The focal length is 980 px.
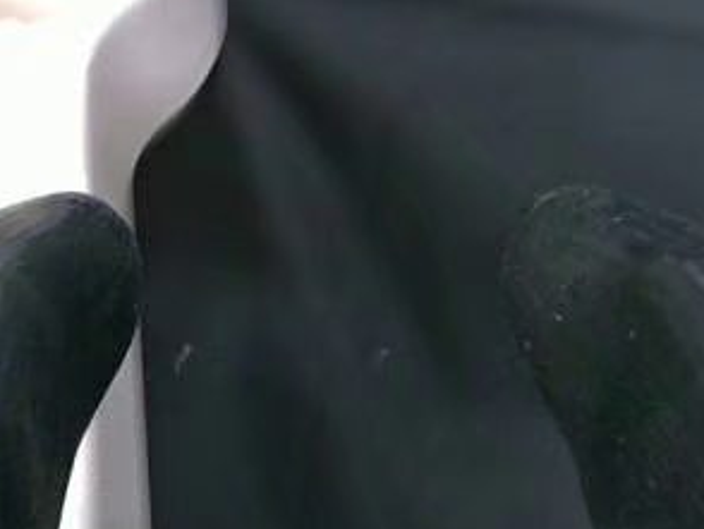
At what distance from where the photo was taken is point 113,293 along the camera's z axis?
92mm

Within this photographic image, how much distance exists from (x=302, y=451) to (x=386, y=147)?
63 millimetres

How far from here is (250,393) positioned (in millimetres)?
164

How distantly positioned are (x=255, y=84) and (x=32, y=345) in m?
0.132

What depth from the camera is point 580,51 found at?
0.203 m

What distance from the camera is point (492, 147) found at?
0.625 ft

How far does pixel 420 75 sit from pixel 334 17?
23 mm

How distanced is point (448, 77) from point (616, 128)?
0.112 feet

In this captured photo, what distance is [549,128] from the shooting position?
194 millimetres

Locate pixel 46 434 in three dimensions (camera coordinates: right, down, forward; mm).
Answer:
(-23, 13, 70)

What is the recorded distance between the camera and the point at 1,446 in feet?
0.207

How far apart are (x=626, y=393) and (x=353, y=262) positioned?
101 millimetres

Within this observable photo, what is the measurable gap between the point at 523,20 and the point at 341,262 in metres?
0.070

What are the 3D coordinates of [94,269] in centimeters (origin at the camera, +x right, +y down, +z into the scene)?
(-2.4, 0.0, 8.9)

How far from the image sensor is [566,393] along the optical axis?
0.301ft

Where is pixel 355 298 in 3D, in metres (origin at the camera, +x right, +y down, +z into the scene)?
(0.000, 0.005, 0.174)

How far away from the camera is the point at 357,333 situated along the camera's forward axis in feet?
0.558

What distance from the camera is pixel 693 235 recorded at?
0.275ft
